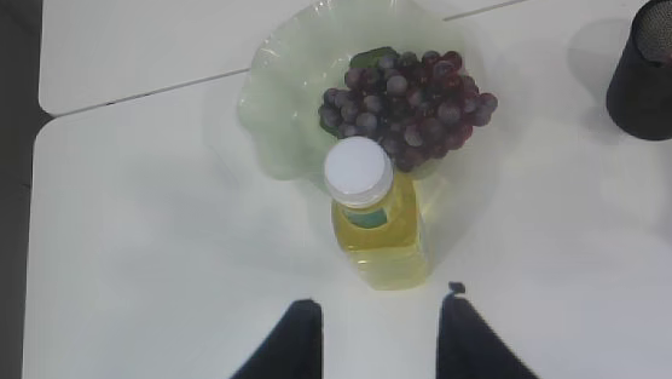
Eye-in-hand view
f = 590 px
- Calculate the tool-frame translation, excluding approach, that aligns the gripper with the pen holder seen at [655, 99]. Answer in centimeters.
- To line the gripper up with the pen holder seen at [655, 99] in its own frame, it should move 22.7 cm to the right and 3.4 cm down.
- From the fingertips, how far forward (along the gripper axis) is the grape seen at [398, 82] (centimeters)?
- Projected onto the approach axis, the distance from the fingertips to the grape seen at [398, 82] comes to 41.4 cm.
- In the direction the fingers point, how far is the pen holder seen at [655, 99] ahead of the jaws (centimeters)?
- In the pointing direction, the distance still to close between the jaws and the pen holder is 37.8 cm.
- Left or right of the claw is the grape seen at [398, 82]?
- Aligning the TCP with the grape seen at [398, 82] requires a shift to the right.
